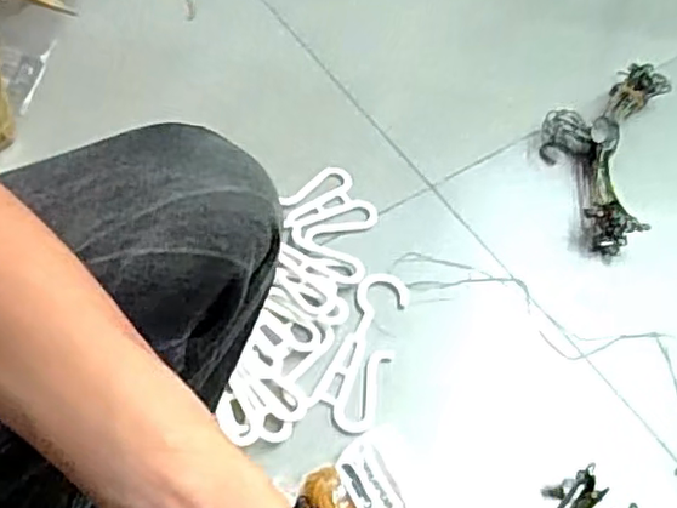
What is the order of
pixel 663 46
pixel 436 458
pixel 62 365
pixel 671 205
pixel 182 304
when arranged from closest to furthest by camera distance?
1. pixel 62 365
2. pixel 182 304
3. pixel 436 458
4. pixel 671 205
5. pixel 663 46

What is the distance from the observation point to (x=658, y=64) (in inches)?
43.40

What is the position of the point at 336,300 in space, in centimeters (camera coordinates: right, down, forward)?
(-0.4, 5.0, 86.8)

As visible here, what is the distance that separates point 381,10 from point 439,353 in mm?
605

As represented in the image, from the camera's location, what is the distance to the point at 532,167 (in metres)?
1.010

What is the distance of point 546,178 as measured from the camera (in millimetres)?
1003

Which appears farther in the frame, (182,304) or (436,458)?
(436,458)

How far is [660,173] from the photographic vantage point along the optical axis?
39.57 inches

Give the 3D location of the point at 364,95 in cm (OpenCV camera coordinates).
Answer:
(3.6, -23.7, 116.6)

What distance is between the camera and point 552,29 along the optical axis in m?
1.154

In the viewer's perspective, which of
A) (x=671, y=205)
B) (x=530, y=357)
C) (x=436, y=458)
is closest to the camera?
(x=436, y=458)

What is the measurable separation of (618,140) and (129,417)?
83.6 centimetres

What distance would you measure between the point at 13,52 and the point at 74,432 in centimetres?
84.2

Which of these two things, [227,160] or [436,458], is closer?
[227,160]

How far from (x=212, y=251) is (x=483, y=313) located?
528 millimetres

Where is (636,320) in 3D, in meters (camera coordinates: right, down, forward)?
(0.332, 0.074, 0.907)

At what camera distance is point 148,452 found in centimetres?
32.1

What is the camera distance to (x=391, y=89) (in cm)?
117.2

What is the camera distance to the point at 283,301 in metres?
0.860

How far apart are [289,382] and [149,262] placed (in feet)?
1.404

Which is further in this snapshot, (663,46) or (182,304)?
(663,46)

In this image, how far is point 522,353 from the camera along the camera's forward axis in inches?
34.47

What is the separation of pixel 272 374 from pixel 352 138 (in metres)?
0.350
